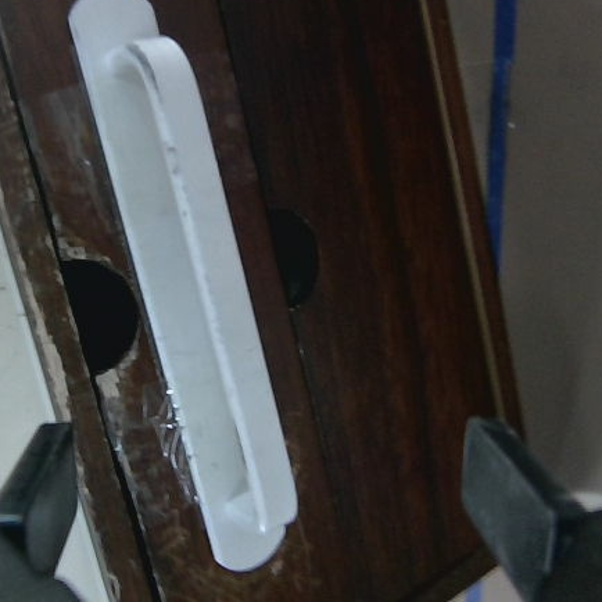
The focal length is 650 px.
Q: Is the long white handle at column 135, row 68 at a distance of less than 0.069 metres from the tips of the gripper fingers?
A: no
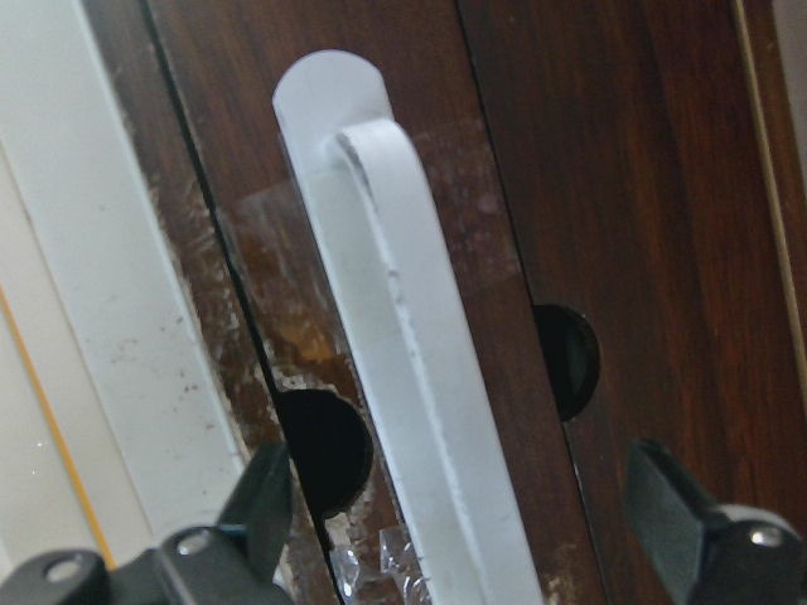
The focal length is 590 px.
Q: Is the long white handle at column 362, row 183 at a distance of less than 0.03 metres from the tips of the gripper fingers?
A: no
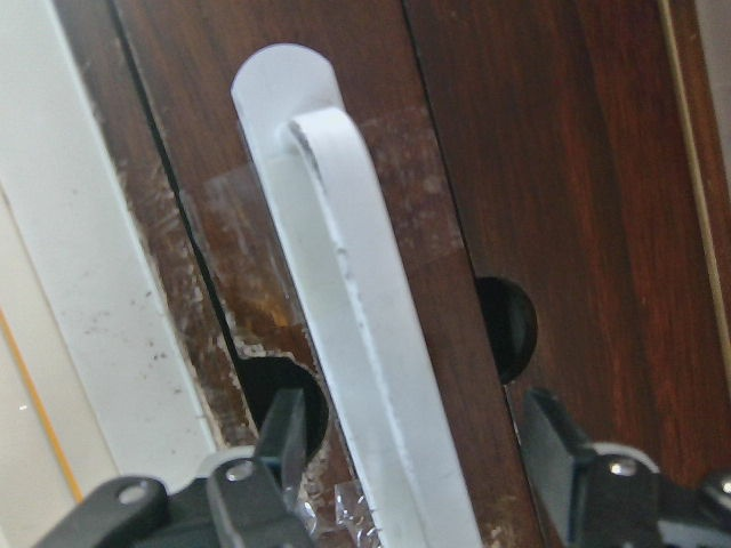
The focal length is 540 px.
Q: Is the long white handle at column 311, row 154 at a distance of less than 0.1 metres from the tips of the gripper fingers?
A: yes
